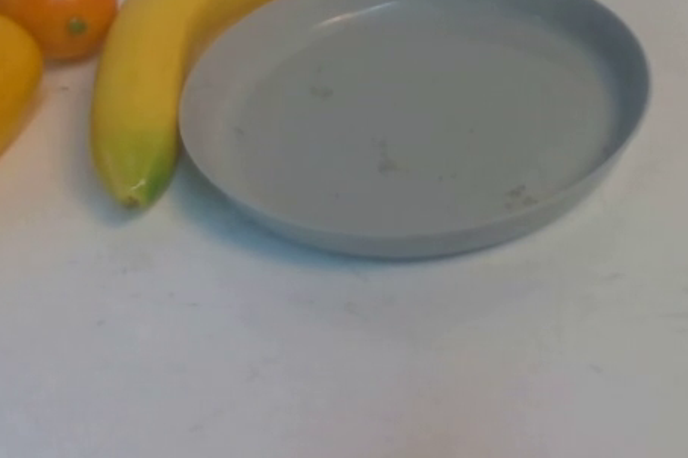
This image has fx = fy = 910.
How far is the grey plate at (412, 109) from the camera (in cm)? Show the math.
True size ~ 17.8 cm
Edge pixels: (181, 110), (643, 110)
Size in the image = 643 - 181 = 462 px
Depth = focal length * true size / size in the image = 910 * 17.8 / 462 = 35.1 cm
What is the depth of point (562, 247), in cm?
31.1
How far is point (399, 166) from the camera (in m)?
0.34
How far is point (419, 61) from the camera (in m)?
0.40
